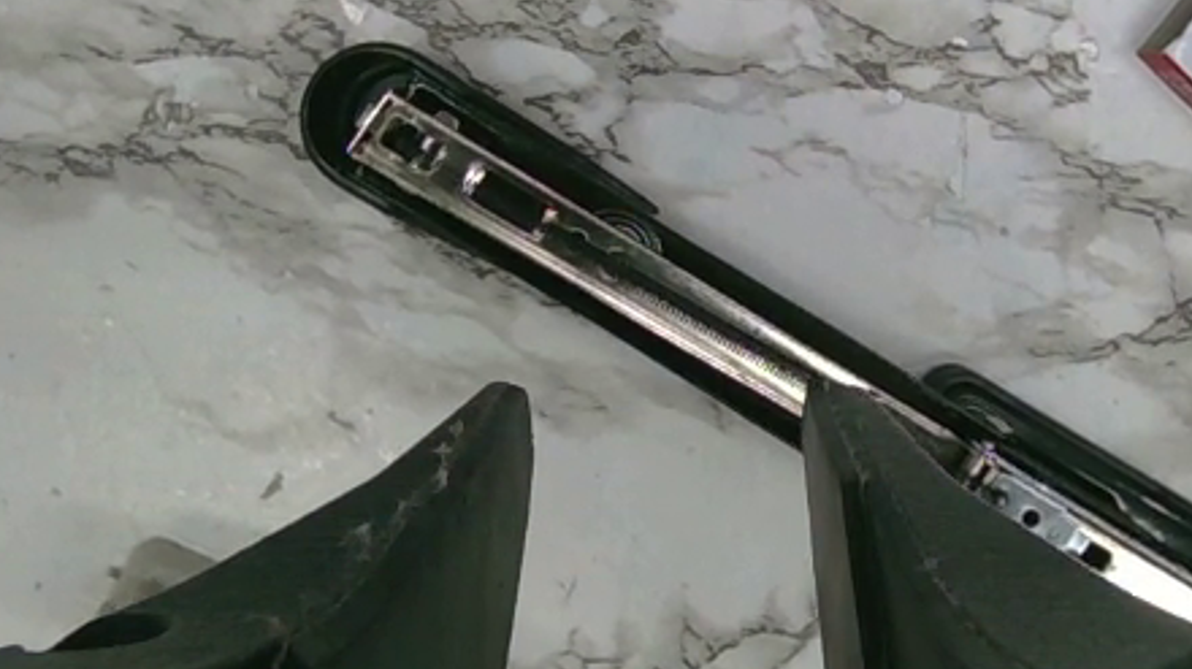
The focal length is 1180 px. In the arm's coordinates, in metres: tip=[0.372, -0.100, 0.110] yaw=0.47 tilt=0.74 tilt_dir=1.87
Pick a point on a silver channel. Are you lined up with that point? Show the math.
Silver channel: pixel (453, 166)
Where the gripper would land, going straight down: (630, 314)
Offset right in the picture ≈ -0.031 m
Offset up in the picture ≈ 0.027 m
Picture right, in the arm's axes = (cos(yaw), sin(yaw)) = (cos(0.47), sin(0.47)) = (0.892, 0.453)
Picture up, in the arm's axes = (-sin(yaw), cos(yaw)) = (-0.453, 0.892)
Move = offset right * picture right + offset up * picture up = -0.031 * (0.892, 0.453) + 0.027 * (-0.453, 0.892) = (-0.040, 0.010) m
Target = tip + move = (0.372, -0.100) + (-0.040, 0.010) = (0.332, -0.090) m
Length of the move = sqrt((-0.040)^2 + 0.010^2) = 0.041 m
Lined up (within 0.02 m)? 0.041 >= 0.02, so no
